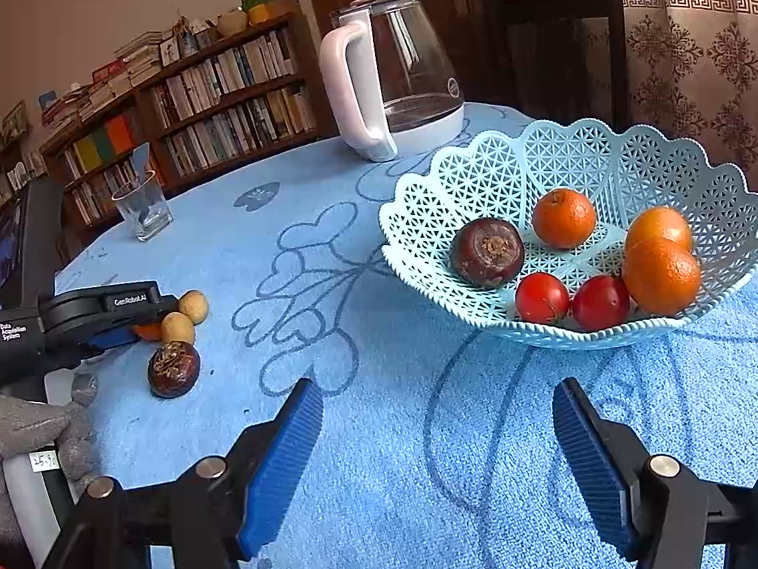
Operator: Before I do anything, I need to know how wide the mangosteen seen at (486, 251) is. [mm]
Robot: 42 mm
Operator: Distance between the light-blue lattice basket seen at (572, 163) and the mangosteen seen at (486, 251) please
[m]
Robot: 0.121 m
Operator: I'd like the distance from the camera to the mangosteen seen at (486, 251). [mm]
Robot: 226 mm
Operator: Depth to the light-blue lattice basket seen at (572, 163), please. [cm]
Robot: 28.9 cm
